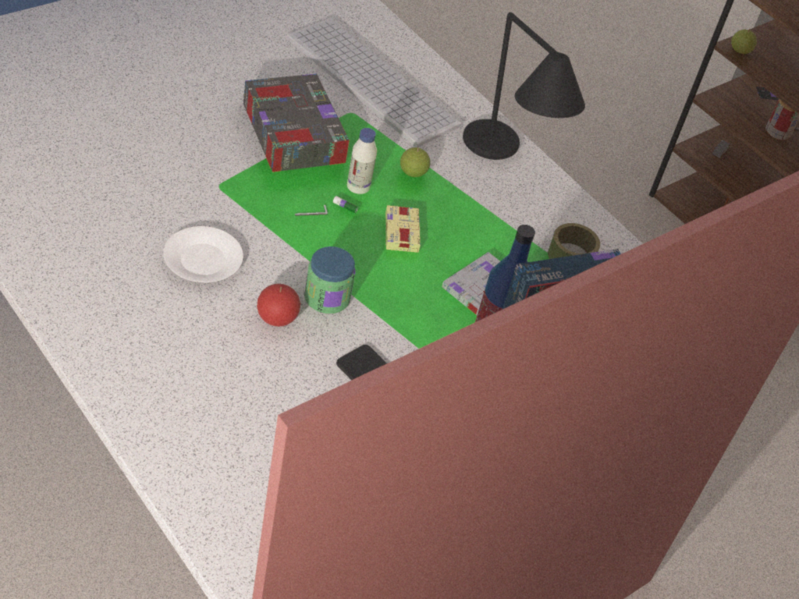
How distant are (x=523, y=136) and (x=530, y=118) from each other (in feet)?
4.563

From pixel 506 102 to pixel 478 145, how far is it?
151.5 centimetres

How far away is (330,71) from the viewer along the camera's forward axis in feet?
9.085

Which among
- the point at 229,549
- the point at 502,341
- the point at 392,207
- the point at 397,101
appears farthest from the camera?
the point at 397,101

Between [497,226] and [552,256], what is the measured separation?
13.1 cm

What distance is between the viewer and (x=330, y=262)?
2.254 meters

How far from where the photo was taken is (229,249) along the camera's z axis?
2.360 m

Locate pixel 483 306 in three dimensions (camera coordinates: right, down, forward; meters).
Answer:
(0.145, 0.013, 2.203)

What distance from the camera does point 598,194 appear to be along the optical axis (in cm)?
389.6

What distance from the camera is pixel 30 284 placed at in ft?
7.355

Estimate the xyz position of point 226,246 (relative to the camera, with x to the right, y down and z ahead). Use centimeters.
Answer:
(-32.0, -9.8, 236.4)

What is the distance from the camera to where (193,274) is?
7.575 feet

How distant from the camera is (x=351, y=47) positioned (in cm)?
283.3

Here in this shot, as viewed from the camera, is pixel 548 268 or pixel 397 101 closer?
pixel 548 268

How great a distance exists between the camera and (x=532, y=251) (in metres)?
2.498

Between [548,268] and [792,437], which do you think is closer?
[548,268]

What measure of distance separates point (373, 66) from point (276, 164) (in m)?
0.409
